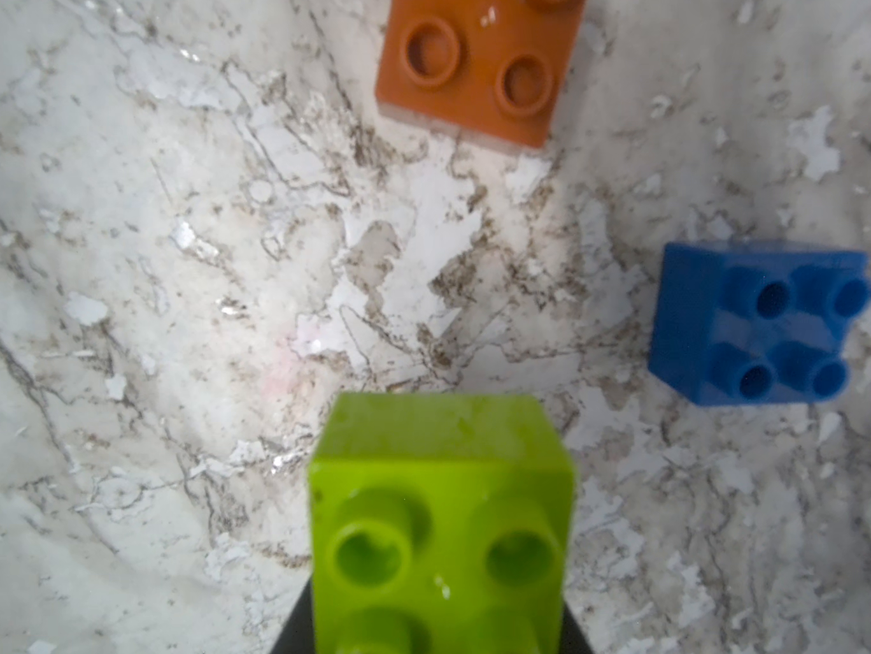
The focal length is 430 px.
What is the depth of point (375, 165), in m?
0.095
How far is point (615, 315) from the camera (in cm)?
10.8
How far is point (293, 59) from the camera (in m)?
0.089
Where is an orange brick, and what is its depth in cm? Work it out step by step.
Location: (484, 42)
Endpoints: (391, 6), (572, 48)
Size in pixels = √((572 - 391)² + (48 - 6)²) = 186 px
Physical size ≈ 3.1 cm
Distance = focal length × physical size / size in pixels = 430 × 3.1 / 186 = 7.2 cm
